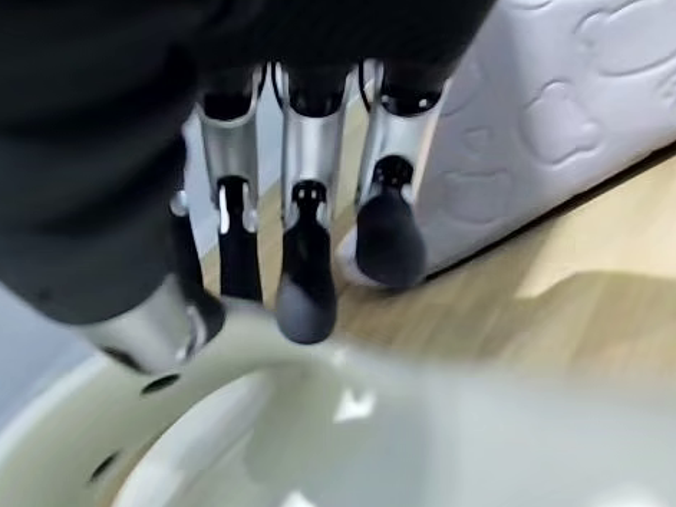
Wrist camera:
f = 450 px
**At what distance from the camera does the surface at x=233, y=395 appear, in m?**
0.169 metres

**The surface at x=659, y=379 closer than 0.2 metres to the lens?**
yep

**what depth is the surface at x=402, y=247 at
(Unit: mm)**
120 millimetres

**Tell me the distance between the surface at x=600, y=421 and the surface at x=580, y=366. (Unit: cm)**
1.8 centimetres

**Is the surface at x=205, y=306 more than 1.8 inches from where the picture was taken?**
yep

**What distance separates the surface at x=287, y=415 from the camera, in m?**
0.155 metres

